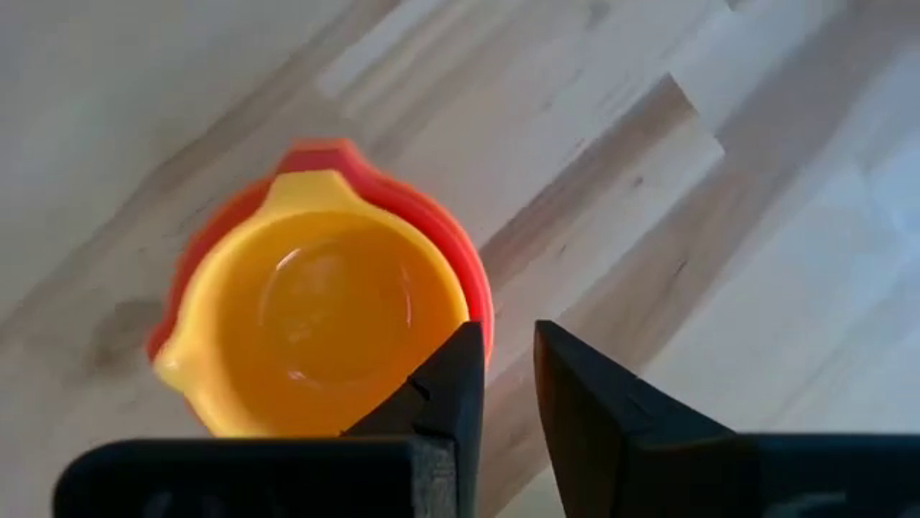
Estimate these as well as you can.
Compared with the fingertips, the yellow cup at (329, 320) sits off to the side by 5.5 cm left.
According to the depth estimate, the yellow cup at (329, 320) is 14.7 cm from the camera.
